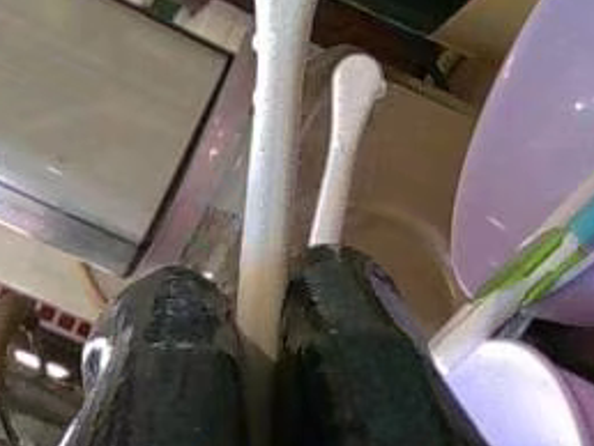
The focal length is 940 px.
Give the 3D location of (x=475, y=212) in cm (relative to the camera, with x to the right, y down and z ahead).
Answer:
(5.5, -0.3, 30.5)

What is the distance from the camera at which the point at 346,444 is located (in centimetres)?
6.5

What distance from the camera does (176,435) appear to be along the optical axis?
0.205ft

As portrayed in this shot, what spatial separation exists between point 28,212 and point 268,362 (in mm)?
330

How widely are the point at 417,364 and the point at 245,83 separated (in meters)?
0.32

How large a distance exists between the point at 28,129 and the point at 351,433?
0.33 m

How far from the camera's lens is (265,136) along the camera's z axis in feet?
0.29

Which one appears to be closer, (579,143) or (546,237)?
(546,237)

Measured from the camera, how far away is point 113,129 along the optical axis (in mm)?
375

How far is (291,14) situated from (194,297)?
30 millimetres

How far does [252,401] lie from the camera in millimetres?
82

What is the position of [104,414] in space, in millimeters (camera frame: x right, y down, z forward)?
(-14, 14, 65)

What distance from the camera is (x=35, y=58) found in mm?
374

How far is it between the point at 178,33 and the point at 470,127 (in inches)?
5.03

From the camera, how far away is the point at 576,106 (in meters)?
0.30

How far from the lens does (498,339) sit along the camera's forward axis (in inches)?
8.44

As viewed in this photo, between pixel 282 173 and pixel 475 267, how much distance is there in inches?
8.20

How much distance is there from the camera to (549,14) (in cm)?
31.1

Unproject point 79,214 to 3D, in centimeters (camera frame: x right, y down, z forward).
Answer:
(-9.1, -0.3, 37.9)
